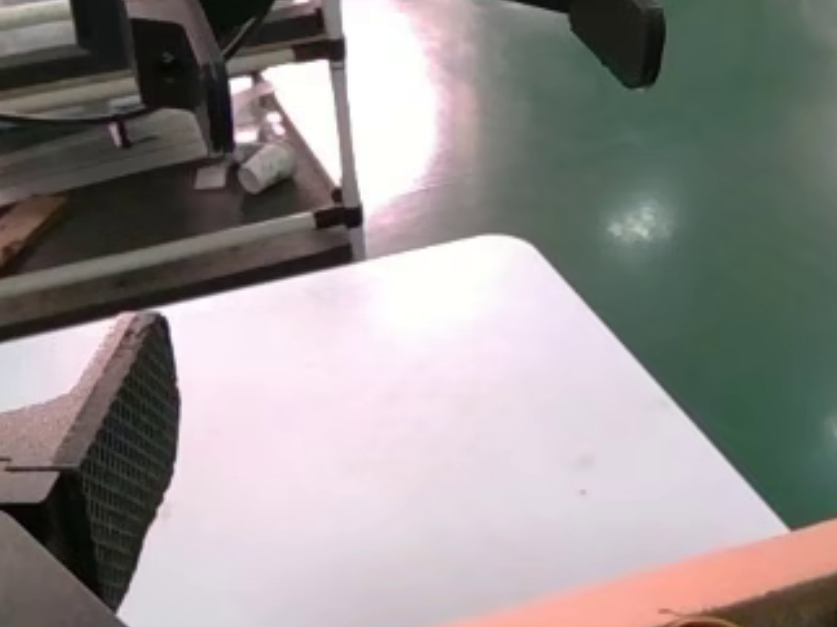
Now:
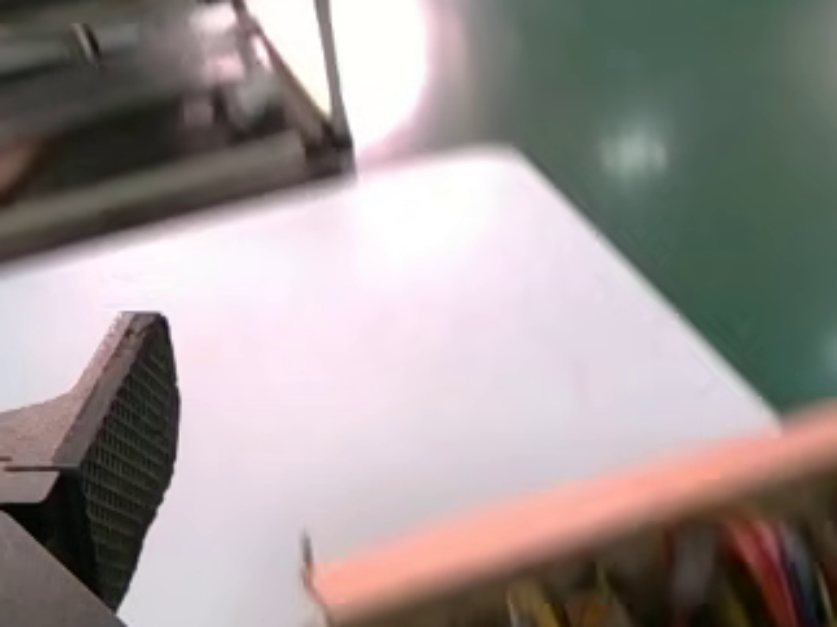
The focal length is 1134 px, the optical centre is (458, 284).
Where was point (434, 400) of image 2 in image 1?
[437, 486]
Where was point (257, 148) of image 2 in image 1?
[269, 221]
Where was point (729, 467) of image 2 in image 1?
[731, 574]
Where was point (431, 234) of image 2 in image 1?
[439, 317]
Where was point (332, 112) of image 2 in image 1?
[343, 185]
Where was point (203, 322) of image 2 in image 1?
[211, 398]
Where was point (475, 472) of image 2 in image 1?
[476, 561]
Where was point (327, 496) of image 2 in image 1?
[329, 580]
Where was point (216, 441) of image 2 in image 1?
[220, 520]
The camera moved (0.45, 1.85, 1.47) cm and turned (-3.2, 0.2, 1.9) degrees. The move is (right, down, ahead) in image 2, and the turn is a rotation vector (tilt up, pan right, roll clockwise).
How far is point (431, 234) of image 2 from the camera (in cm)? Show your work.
In image 1: (439, 317)
Lens distortion: small
Without the rotation = (439, 317) rotated by (3.2, -0.2, -1.9) degrees = (435, 254)
Shift in y = 254 - 234 = 20 px
Pixels from centre = 254 - 284 = -30 px
Depth = (focal length * move down - pixels from centre * move ahead) / shift = (1134 * 1.85 - (-30) * 1.47) / 20 = (2097.9 - (-44.1)) / 20 = 2142 / 20 = 107.1 cm
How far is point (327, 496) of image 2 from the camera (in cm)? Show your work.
In image 1: (329, 580)
Lens distortion: small
Without the rotation = (329, 580) rotated by (3.2, -0.2, -1.9) degrees = (335, 517)
Shift in y = 517 - 496 = 21 px
Pixels from centre = 517 - 284 = 233 px
Depth = (focal length * move down - pixels from centre * move ahead) / shift = (1134 * 1.85 - 233 * 1.47) / 21 = (2097.9 - 342.51) / 21 = 1755.39 / 21 = 83.6 cm
